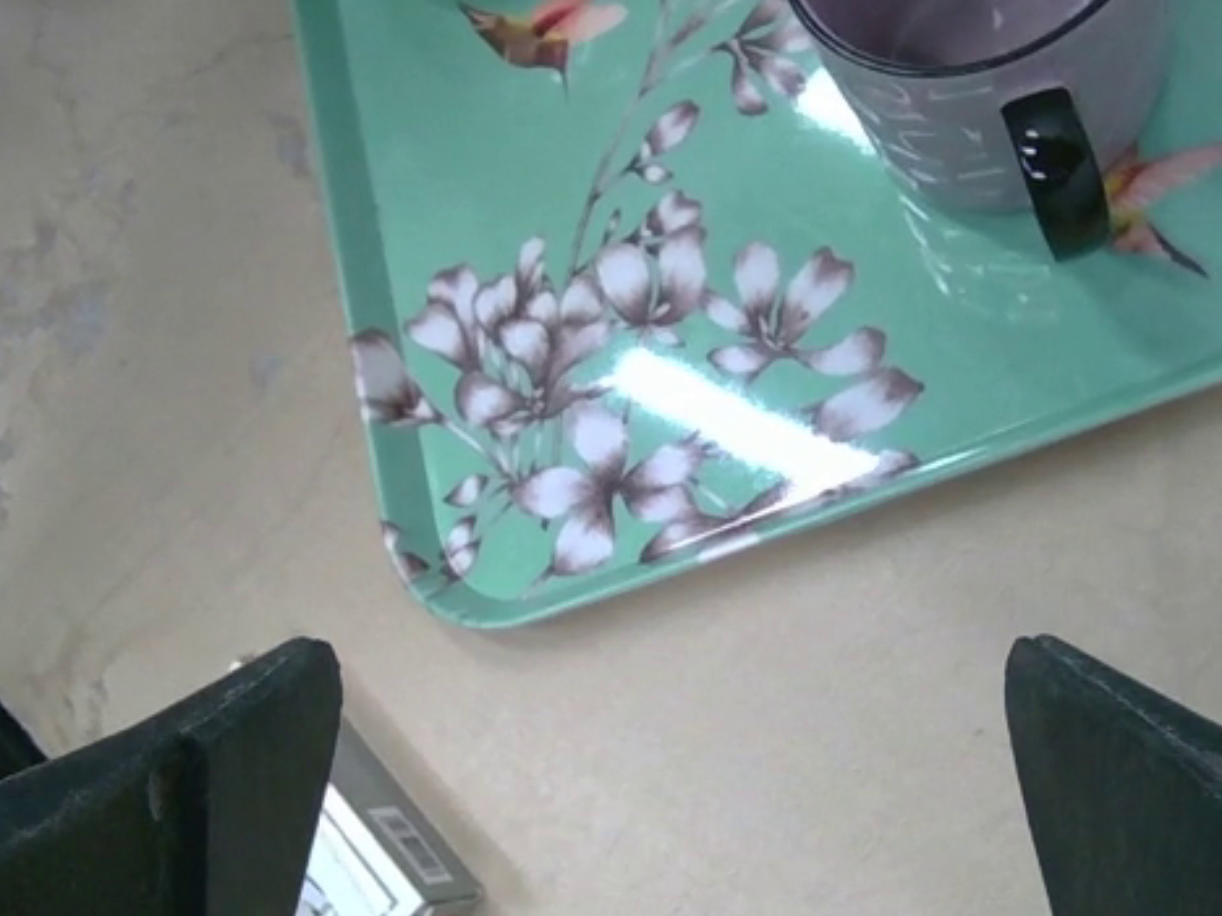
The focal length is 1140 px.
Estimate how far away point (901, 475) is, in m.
0.325
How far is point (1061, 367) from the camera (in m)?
0.315
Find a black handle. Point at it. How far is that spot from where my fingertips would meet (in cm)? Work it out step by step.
Where the fingertips would meet: pixel (670, 658), depth ≈ 15.0 cm
Black handle: pixel (1050, 142), depth ≈ 24.7 cm
Forward = object depth - fingertip depth = 24.7 - 15.0 = 9.7 cm
Right of the fingertips ≈ 8.2 cm
Down from the fingertips ≈ -10.2 cm
Straight-line distance = sqrt(forward^2 + right^2 + down^2) = sqrt(9.7^2 + 8.2^2 + (-10.2)^2) = 16.3 cm
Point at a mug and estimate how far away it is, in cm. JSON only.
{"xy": [982, 1], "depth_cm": 33.7}
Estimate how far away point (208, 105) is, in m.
0.473
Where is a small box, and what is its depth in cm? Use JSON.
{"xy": [388, 896], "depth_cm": 34.0}
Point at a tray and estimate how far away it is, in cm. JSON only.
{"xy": [804, 346], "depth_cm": 34.6}
